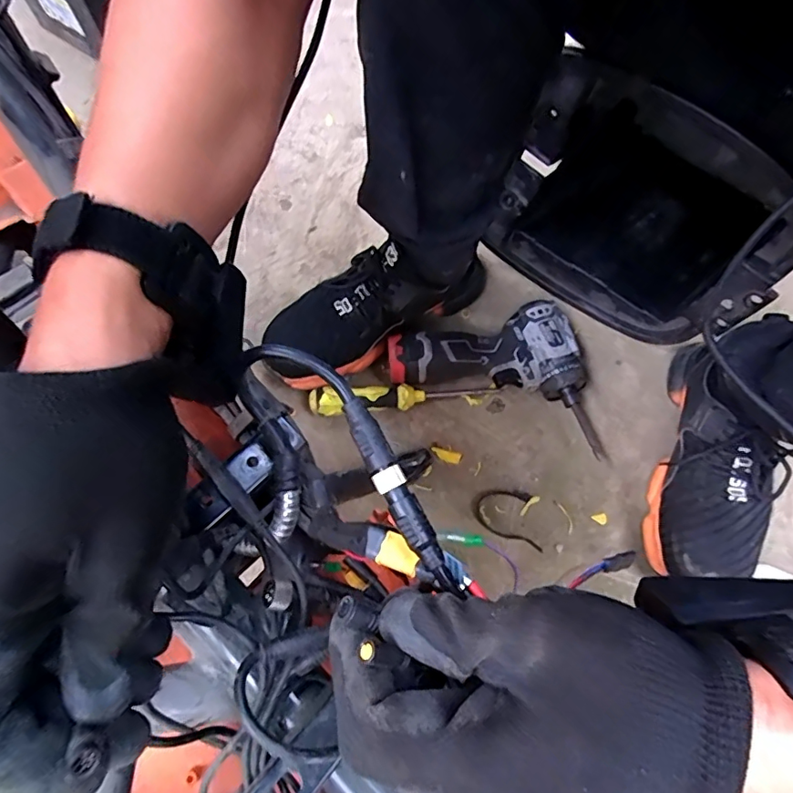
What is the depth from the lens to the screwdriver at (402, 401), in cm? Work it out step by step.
Edges: (307, 395), (496, 391)
Physical size across the view ≈ 20.3 cm
Size in the image = √((496 − 307)² + (395 − 391)²) = 189 px
Focal length ≈ 510 px
Distance = focal length × physical size ÷ size in the image = 510 × 20.3 ÷ 189 = 54.8 cm
